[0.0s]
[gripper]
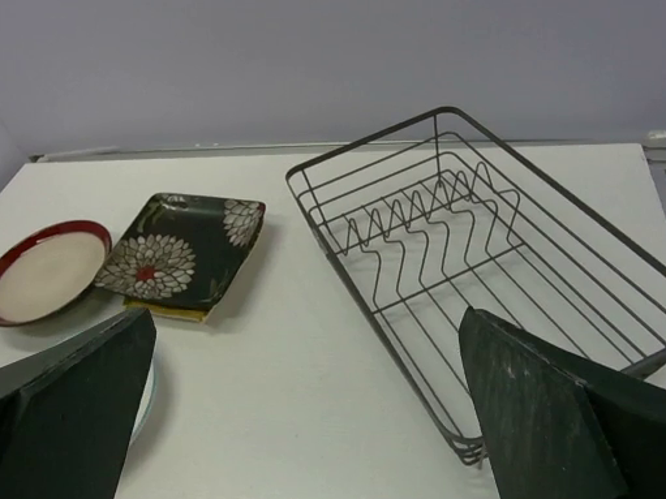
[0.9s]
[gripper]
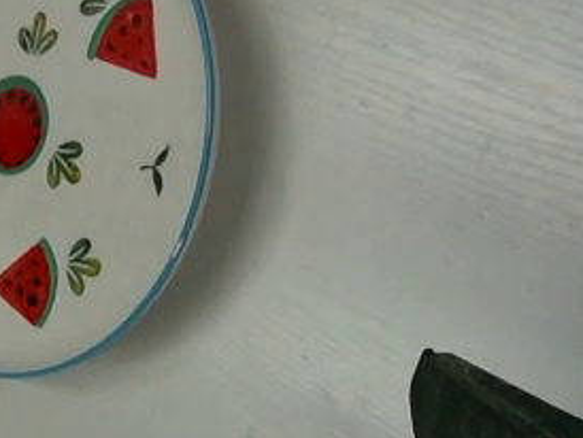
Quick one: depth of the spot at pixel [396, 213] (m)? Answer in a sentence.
The spot at pixel [396, 213] sits 0.292 metres from the camera.
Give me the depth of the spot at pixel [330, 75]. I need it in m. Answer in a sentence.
From the viewpoint of this photo, the spot at pixel [330, 75] is 0.303 metres away.
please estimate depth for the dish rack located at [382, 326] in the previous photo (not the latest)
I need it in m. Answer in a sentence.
The distance between the lens and the dish rack located at [382, 326] in the previous photo (not the latest) is 0.600 metres.
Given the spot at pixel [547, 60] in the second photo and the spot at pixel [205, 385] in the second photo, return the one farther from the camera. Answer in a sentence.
Of the pair the spot at pixel [547, 60] in the second photo and the spot at pixel [205, 385] in the second photo, the one farther out is the spot at pixel [205, 385] in the second photo.
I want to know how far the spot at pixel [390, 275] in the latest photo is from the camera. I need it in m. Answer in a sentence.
The distance between the lens and the spot at pixel [390, 275] in the latest photo is 0.292 metres.
